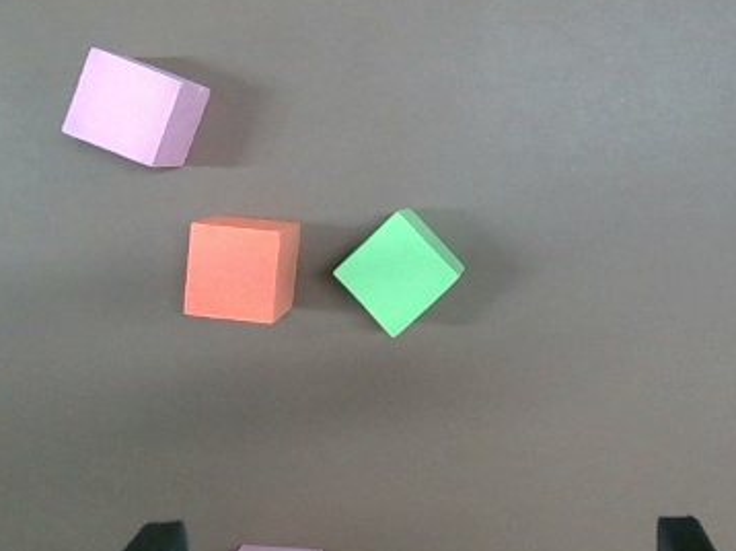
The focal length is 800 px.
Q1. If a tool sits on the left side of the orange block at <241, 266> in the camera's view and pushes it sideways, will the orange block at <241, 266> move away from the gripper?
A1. No.

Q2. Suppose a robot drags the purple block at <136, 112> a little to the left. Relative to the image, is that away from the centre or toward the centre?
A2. Away from the centre.

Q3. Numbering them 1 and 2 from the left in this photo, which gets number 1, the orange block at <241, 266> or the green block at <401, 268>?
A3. The orange block.

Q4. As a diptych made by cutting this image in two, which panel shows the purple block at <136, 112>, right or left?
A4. Left.

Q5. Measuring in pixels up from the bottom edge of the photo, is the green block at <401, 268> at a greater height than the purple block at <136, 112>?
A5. No.

